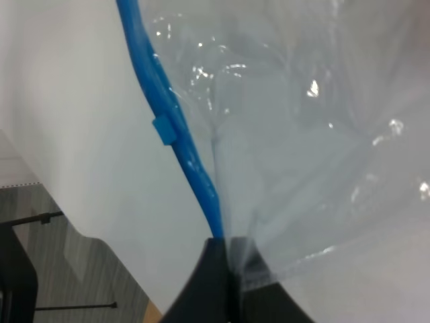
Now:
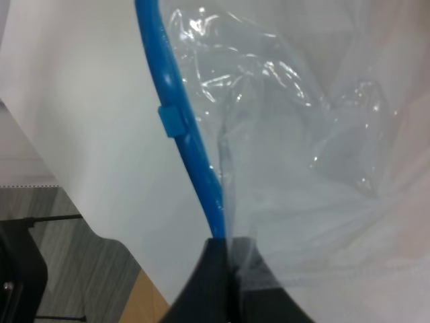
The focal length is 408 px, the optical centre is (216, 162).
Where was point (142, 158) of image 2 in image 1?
[112, 148]
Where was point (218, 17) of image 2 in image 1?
out of view
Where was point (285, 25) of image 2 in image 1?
out of view
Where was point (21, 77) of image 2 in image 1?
out of view
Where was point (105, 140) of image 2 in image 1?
[75, 132]
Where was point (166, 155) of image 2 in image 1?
[134, 143]
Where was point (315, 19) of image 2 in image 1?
out of view
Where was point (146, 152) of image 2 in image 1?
[115, 141]
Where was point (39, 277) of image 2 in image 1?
[28, 283]
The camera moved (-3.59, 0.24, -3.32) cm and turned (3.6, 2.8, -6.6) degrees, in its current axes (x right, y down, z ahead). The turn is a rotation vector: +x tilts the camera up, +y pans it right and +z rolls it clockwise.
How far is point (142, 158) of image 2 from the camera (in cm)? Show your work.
Same point in image 1: (112, 148)
Lens distortion: small
With the camera's turn undone = (112, 148) rotated by (-3.6, -2.8, 6.6) degrees = (92, 160)
Parallax in x = 92 − 142 = -50 px
Pixels from centre = 92 − 216 = -124 px
Depth = (focal length × move right − pixels from centre × move ahead) ÷ parallax = (408 × (-3.59) − (-124) × (-3.32)) ÷ (-50) = (-1464.72 − 411.68) ÷ (-50) = -1876.4 ÷ (-50) = 37.5 cm
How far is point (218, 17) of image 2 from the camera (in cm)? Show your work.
Same point in image 1: out of view, so can't triangulate
Estimated depth ≈ 31.0 cm
